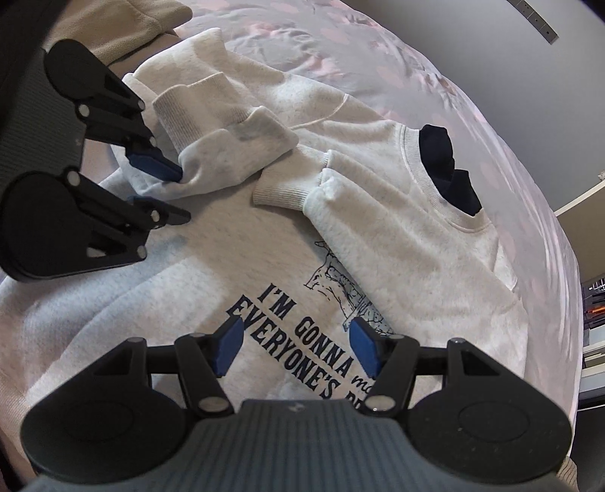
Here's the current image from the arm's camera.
(1) Give the depth of the sweatshirt seen at (378, 235) relative to the camera.
A. 16.2 inches
B. 10.5 inches
C. 6.8 inches
D. 24.9 inches
Solution: B
(2) What's the length of the vector from the sweatshirt seen at (378, 235) to the bed seen at (453, 94)?
A. 18.8 inches
B. 27.9 inches
Solution: B
(3) Which of these two is further from the camera: the bed seen at (453, 94), the spot at (279, 376)?
A. the spot at (279, 376)
B. the bed seen at (453, 94)
Solution: B
(4) Determine whether the spot at (405, 316) is positioned farther from the camera than the spot at (371, 149).
A. Yes
B. No
Solution: B
(5) Out of the spot at (522, 175) and the spot at (125, 316), which one is the farther away?
A. the spot at (522, 175)
B. the spot at (125, 316)
Solution: A
(6) So is the spot at (410, 255) further from the camera than 5.7 inches, would you say?
A. Yes
B. No
Solution: A
(7) Where along the depth axis is the spot at (276, 95), counting from the camera?
A. 7.3 inches
B. 12.7 inches
Solution: B
